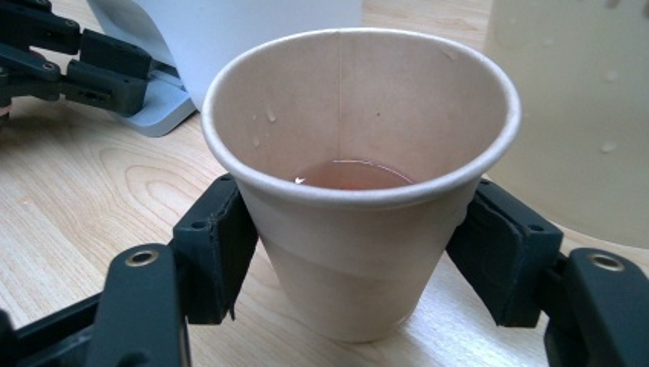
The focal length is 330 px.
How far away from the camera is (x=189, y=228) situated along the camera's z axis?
0.225ft

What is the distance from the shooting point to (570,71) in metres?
0.12

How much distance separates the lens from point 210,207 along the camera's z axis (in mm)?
78

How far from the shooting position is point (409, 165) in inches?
4.41

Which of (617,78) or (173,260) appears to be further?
(617,78)

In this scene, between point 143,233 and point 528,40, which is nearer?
point 528,40

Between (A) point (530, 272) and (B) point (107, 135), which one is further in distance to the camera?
(B) point (107, 135)

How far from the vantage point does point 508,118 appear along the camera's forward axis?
0.06m

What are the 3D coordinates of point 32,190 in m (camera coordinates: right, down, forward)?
(-0.165, 0.004, 0.188)

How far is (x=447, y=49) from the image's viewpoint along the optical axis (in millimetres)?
83

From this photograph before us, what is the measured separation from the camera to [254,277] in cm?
14.3

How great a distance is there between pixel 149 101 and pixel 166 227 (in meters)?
0.11

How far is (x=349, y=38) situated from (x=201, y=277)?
0.07 metres

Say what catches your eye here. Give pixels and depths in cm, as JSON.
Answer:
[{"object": "cup", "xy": [352, 253], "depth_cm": 6.5}, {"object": "little reddish liquid", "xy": [352, 175], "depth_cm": 12.5}]

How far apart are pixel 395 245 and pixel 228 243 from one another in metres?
0.04

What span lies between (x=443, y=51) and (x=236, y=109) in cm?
5.4

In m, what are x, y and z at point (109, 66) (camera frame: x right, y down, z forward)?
(-0.145, -0.079, 0.223)

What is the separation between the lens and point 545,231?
6.7 cm
